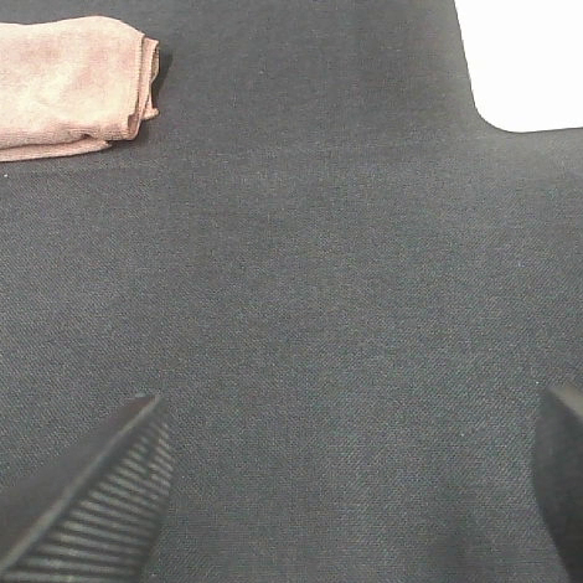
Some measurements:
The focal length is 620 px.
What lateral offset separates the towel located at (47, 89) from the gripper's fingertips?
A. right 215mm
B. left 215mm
B
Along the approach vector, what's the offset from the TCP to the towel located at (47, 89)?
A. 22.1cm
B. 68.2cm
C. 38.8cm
C
